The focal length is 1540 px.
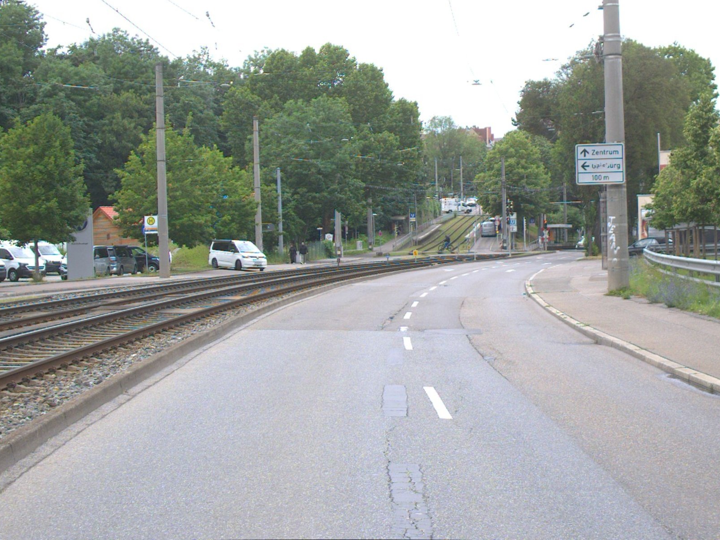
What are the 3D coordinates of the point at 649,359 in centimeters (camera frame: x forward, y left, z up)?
(2057, -384, -118)

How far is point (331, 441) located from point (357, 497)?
8.29ft

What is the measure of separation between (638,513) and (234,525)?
7.88ft

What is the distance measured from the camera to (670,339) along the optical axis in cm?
2366

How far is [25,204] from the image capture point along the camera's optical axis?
7232 cm

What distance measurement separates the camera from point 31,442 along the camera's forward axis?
1055cm

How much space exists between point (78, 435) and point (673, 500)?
4.82 metres

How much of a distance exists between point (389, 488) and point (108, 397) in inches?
191

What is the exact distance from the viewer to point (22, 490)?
927 centimetres

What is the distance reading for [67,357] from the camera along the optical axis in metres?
21.4

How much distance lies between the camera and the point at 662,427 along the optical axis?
13244mm

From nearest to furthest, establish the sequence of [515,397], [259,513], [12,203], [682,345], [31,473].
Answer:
[259,513] < [31,473] < [515,397] < [682,345] < [12,203]

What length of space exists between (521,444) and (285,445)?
1.81 metres

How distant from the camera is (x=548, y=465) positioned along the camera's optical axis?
1072 centimetres

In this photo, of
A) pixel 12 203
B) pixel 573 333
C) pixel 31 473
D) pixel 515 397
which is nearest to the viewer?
pixel 31 473

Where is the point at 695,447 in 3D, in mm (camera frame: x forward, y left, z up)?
(11908, -2580, -1355)

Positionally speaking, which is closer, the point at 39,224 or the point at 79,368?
the point at 79,368

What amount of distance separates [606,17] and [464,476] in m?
33.4

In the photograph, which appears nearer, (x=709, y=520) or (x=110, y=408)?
(x=709, y=520)

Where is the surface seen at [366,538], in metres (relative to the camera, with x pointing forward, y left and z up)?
(8.01, -0.04, -1.38)

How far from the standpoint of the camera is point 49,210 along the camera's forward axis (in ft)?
234

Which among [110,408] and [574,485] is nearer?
[574,485]

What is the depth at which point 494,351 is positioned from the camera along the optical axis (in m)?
22.9
